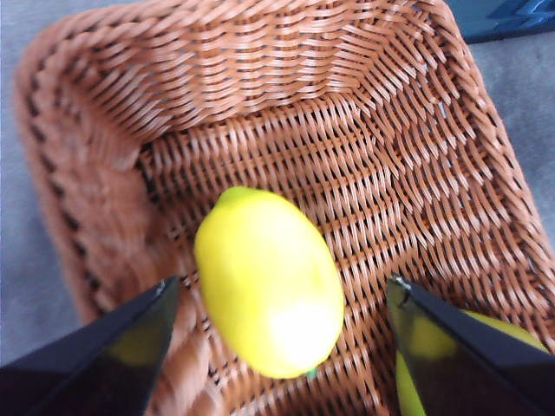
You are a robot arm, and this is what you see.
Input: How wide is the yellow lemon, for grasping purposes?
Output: 5.6 centimeters
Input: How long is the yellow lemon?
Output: 8.0 centimeters
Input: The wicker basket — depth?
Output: 23.4 centimeters
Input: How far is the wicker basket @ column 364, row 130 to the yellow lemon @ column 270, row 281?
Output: 12.5 centimeters
